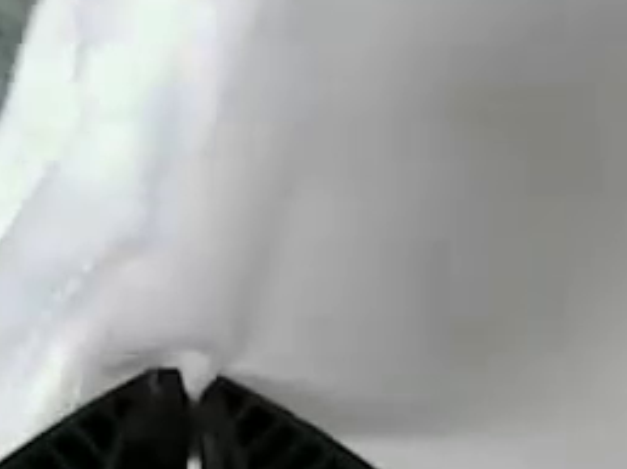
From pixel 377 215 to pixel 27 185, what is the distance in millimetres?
41

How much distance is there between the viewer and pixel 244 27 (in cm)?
11.6

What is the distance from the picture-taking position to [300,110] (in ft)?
0.402

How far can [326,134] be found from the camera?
0.409 feet

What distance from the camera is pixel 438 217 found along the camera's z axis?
0.132 meters

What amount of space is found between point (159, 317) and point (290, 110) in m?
0.032

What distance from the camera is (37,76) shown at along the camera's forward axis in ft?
0.387

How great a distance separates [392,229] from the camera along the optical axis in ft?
0.434

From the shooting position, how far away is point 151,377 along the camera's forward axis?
125 millimetres

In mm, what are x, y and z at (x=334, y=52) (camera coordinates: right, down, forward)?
(2, -20, 118)

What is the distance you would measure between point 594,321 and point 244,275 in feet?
0.145

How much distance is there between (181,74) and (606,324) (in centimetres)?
6.3

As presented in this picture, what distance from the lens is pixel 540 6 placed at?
0.116 metres

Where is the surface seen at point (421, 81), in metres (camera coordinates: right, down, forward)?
(0.012, -0.017, 0.121)

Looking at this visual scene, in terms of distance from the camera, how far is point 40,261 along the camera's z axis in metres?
0.132

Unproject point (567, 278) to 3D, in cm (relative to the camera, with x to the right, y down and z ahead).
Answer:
(3.1, 0.5, 13.8)

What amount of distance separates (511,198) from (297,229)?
25mm

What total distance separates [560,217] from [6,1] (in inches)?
2.66
